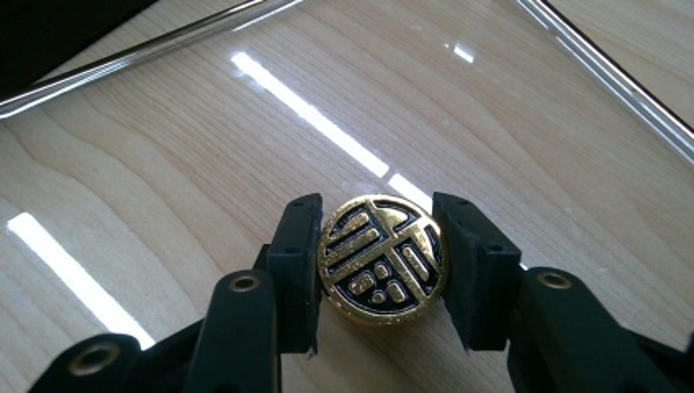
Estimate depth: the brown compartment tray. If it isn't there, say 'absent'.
absent
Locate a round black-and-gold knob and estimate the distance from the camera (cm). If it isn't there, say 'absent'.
(380,261), 8.3 cm
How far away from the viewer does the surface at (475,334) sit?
Approximately 7.3 cm.
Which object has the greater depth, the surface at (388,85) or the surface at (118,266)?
I'd go with the surface at (388,85).
